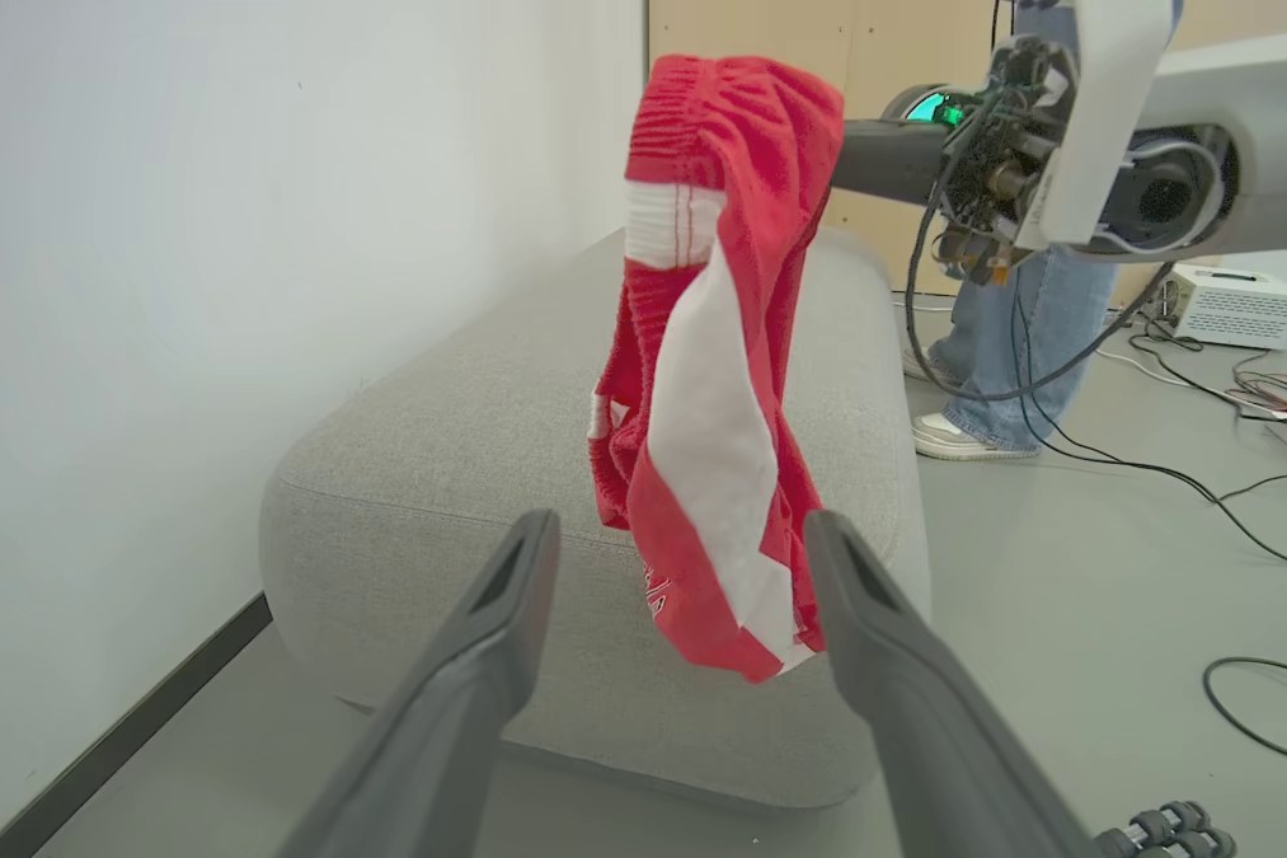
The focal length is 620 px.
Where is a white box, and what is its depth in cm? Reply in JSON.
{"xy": [1234, 305], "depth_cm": 168.3}
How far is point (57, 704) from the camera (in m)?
0.568
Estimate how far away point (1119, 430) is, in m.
1.296
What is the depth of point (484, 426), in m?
0.525
